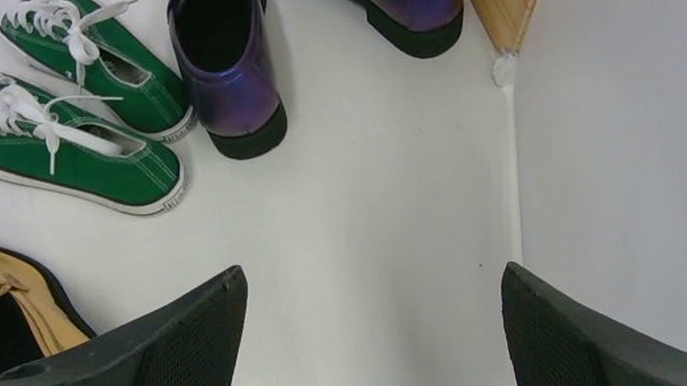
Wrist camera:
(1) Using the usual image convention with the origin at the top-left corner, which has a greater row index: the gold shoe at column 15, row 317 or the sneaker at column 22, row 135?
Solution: The gold shoe
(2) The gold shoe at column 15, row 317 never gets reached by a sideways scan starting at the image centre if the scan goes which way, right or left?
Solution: Right
